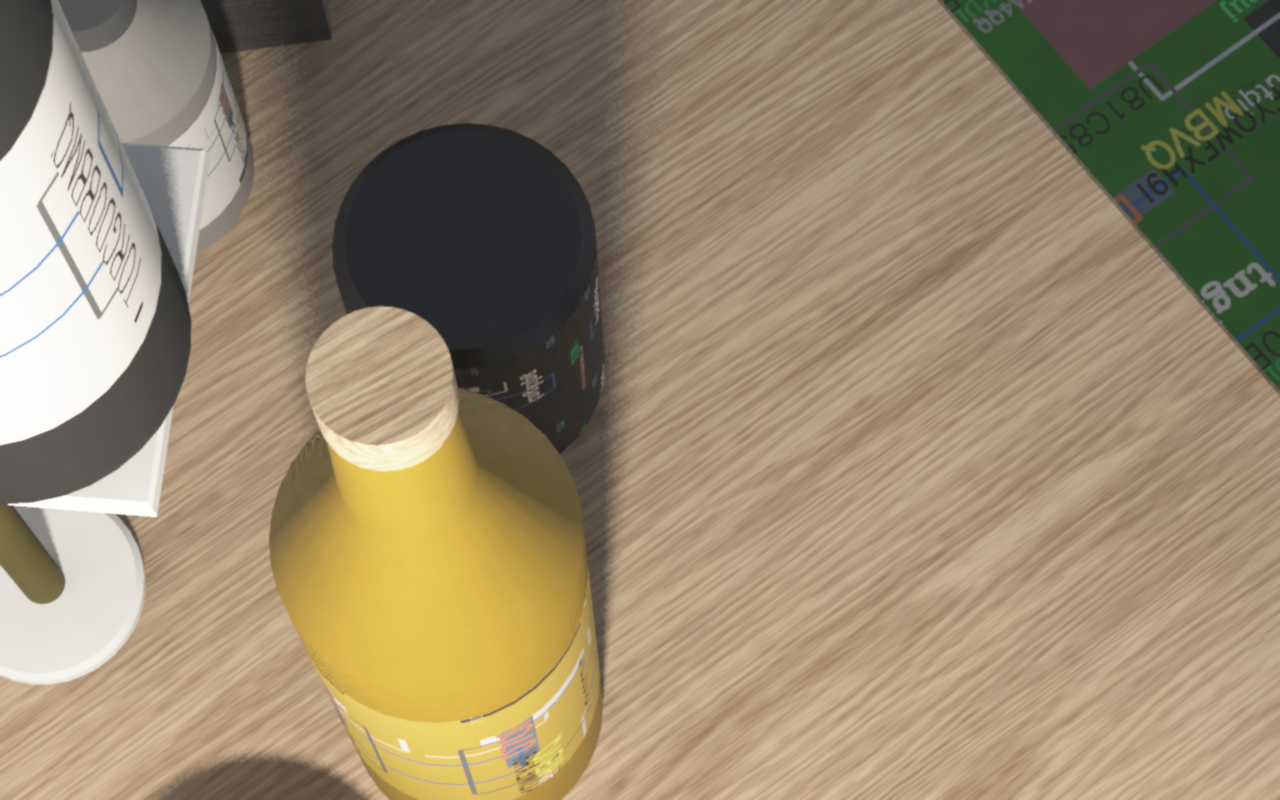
distance from camera to the point at [373, 453] = 0.584 m
depth to the bottle at pixel [437, 573] = 0.649 m
the bottle at pixel [437, 573] / the can at pixel [484, 265] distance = 0.166 m
the point at [392, 785] / the point at [1148, 81] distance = 1.069 m
real distance the point at [187, 593] to the point at [373, 453] = 0.313 m
